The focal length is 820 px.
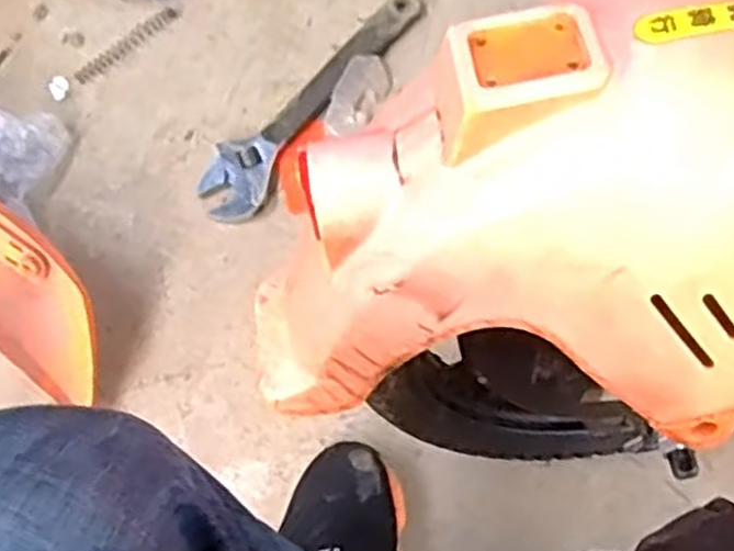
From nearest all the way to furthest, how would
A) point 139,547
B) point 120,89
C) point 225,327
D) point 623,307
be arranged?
1. point 139,547
2. point 623,307
3. point 225,327
4. point 120,89

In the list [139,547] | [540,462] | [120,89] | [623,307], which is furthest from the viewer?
[120,89]

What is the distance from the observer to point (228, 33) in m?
0.85

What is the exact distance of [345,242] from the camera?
0.40 m

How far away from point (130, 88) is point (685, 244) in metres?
0.64

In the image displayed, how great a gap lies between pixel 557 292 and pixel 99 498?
0.21 meters

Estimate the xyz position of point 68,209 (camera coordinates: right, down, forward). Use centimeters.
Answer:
(-28.1, -6.1, 81.0)

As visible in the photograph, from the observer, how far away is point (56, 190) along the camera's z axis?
814mm

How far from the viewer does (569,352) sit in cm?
38.3

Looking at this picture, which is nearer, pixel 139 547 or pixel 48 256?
pixel 139 547

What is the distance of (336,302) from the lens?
1.386ft

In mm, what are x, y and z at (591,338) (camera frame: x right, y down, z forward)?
(106, 30, 376)

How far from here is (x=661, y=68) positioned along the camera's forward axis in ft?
1.12

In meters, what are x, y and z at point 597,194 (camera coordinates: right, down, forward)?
(0.098, -0.034, 0.345)

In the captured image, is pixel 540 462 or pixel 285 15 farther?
pixel 285 15

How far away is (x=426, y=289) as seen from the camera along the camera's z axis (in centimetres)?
38.8

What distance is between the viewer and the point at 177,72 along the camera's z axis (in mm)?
837

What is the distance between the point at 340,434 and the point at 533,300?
380 mm

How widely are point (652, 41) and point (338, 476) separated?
0.41m

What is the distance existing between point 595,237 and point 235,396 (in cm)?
45.3

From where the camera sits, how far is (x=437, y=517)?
0.67m

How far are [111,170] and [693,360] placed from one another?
602 mm
